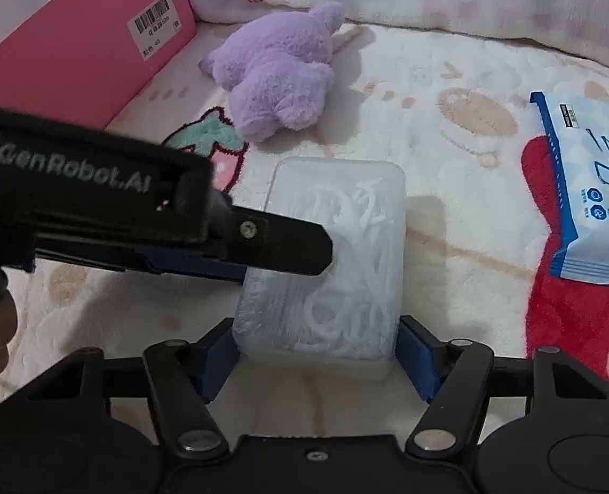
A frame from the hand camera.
What's the as-the-crow-flies distance from the point at (582, 325) to the point at (485, 82)? (Unit: centimeters)
Answer: 15.6 centimeters.
Between the purple plush toy at pixel (277, 86) and the point at pixel (79, 43), what's the distance? (Unit: centimeters)
Answer: 14.9 centimeters.
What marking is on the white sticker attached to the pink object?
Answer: It has a black barcode with small print beneath it.
Estimate how far the point at (459, 6) lies from the point at (68, 320) in the physical scene. (Unit: centimeters)
Answer: 30.9 centimeters.
Estimate how far from the lens the purple plush toy at pixel (277, 86) is. (Unit: centimeters)
Answer: 19.7 centimeters.
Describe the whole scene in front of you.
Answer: My gripper's jaws are on either side of a translucent plastic case with white items inside, resting on a soft, pale patterned blanket. A purple plush toy and a pink object with a barcode sticker are behind it, and a blue-and-white packet lies to the right. Another black arm labelled GenRobot.AI reaches in from the left.
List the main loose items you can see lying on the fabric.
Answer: Plush toy, translucent plastic case, blue-and-white packet, pink box
